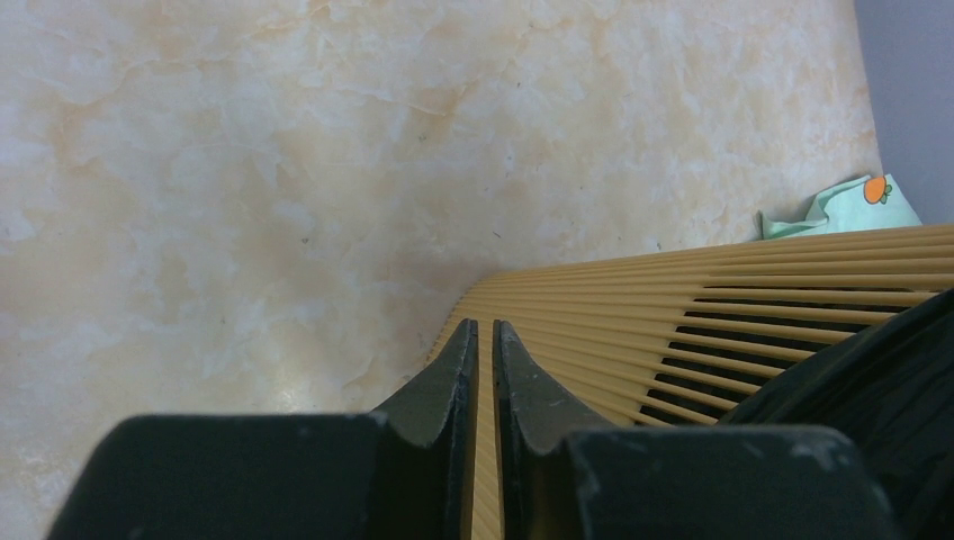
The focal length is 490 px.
forward reach from fingertips to the trash bin located at <664, 332> (mm) = 19
lateral gap from the gripper to the trash bin located at <664, 332> (mm; positive means left) = -68
distance camera to the trash bag located at <863, 370> (mm) = 132
